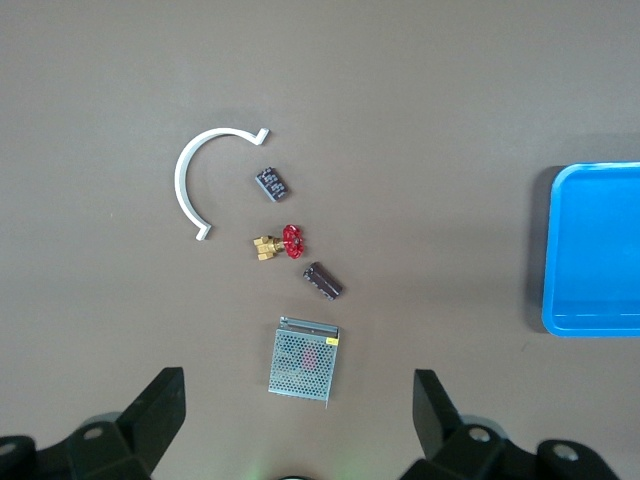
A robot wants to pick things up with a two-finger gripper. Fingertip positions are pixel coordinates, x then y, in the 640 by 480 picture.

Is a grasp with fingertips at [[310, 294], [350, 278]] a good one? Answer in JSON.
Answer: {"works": true}

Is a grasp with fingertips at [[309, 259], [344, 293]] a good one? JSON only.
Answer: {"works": true}

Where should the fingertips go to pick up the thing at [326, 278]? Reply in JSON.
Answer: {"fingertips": [[314, 289], [332, 270]]}

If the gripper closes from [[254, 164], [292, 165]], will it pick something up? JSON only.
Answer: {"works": false, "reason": "slips"}

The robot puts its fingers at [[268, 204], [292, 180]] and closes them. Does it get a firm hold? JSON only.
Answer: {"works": true}

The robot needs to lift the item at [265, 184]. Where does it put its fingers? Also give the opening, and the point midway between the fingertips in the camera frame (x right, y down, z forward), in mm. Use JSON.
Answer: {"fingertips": [[261, 194], [285, 174]], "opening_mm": 49, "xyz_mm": [-77, -92, 597]}

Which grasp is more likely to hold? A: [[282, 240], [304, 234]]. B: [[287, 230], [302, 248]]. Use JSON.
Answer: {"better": "A", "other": "too_narrow"}

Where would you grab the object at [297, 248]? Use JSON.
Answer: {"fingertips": [[280, 242], [307, 237]]}

